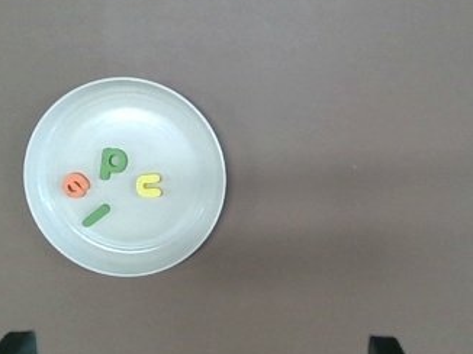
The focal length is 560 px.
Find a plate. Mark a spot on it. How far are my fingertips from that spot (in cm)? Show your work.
Where the fingertips would meet: at (207, 347), depth ≈ 16.4 cm
Plate: at (126, 180), depth ≈ 57.0 cm
Ahead = object depth - fingertip depth = 57.0 - 16.4 = 40.6 cm
Right of the fingertips ≈ -10.9 cm
Down from the fingertips ≈ -2.2 cm
Straight-line distance = sqrt(ahead^2 + right^2 + down^2) = sqrt(40.6^2 + (-10.9)^2 + (-2.2)^2) = 42.1 cm
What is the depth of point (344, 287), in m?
0.585
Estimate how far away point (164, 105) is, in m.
0.557
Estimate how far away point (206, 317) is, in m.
0.591
